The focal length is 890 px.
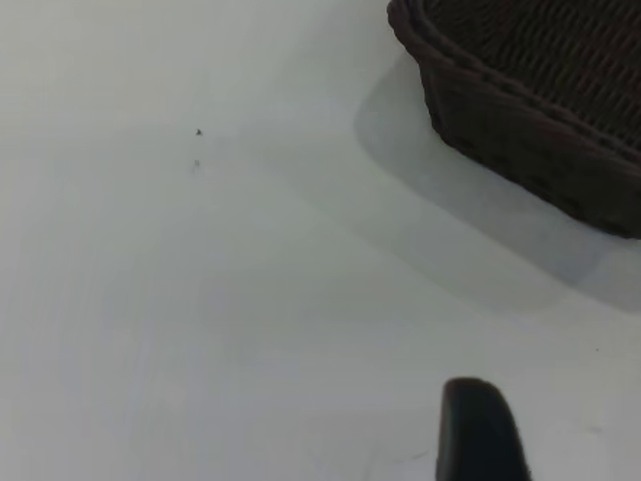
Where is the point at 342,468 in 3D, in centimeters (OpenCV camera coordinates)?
(1.0, 10.6, 41.5)

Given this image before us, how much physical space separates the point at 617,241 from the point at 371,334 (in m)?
0.14

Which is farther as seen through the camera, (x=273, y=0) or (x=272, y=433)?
(x=273, y=0)

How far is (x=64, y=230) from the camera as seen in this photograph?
1.566 ft

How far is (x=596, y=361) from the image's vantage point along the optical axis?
1.440 feet

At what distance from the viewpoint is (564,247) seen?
468 millimetres

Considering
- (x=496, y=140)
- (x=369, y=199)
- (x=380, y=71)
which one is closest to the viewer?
(x=496, y=140)

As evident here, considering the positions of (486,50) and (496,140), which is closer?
(496,140)

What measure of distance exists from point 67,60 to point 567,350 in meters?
0.33

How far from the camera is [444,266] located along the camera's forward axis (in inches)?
18.26

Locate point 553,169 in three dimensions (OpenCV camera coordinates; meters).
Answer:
(0.113, -0.035, 0.434)

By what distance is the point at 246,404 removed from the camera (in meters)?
0.43

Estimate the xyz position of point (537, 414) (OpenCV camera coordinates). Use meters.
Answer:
(0.103, 0.083, 0.426)

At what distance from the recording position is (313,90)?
51.9 cm

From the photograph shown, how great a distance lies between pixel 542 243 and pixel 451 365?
0.09 metres

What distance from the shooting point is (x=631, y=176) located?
1.240ft

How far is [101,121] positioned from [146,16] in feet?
0.26

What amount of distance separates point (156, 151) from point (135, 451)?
0.17 metres

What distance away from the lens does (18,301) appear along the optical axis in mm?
458

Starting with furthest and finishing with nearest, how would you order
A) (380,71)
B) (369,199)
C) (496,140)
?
(380,71)
(369,199)
(496,140)

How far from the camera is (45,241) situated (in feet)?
1.55

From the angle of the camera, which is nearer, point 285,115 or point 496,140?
point 496,140

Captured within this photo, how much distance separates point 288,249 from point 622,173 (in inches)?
6.83
